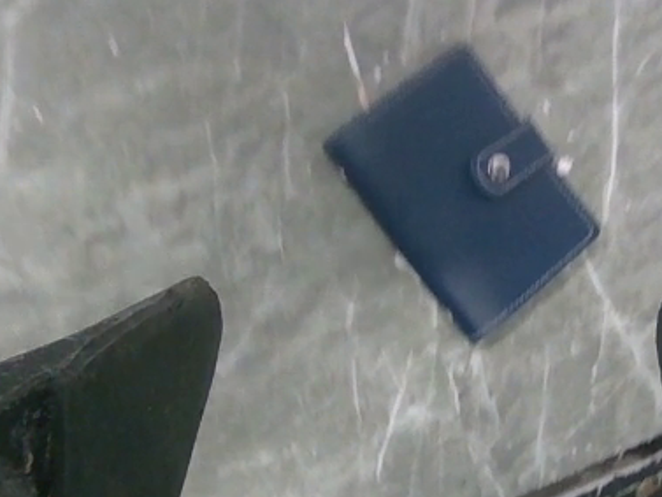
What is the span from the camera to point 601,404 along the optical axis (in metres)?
0.335

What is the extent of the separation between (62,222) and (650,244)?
255 millimetres

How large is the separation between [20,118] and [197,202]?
7.0 centimetres

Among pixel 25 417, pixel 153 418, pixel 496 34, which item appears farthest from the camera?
pixel 496 34

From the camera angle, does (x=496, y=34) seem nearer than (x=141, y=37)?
No

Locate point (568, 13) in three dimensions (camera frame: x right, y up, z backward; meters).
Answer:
(0.115, 0.114, -0.349)

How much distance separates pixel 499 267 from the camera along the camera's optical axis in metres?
0.311

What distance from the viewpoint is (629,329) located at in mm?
340

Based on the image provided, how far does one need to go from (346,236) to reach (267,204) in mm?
35

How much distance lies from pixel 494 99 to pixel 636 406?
157mm

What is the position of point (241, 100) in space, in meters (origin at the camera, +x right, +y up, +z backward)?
(-0.035, 0.061, -0.319)

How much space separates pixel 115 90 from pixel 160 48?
0.025m

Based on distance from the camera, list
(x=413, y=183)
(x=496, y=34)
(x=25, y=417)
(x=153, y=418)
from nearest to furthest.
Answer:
(x=25, y=417) < (x=153, y=418) < (x=413, y=183) < (x=496, y=34)

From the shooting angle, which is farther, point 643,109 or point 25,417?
point 643,109

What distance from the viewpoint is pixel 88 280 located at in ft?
0.996

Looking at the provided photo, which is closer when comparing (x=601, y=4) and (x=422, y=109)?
(x=422, y=109)

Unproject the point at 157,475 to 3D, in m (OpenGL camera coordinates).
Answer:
(-0.026, -0.036, -0.128)

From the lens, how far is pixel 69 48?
309mm

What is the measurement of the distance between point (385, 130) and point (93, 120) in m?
0.112

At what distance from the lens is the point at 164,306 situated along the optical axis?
0.132m

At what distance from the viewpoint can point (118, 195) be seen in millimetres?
308

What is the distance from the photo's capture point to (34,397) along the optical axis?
0.315ft

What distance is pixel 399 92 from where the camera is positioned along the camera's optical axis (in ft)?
1.020
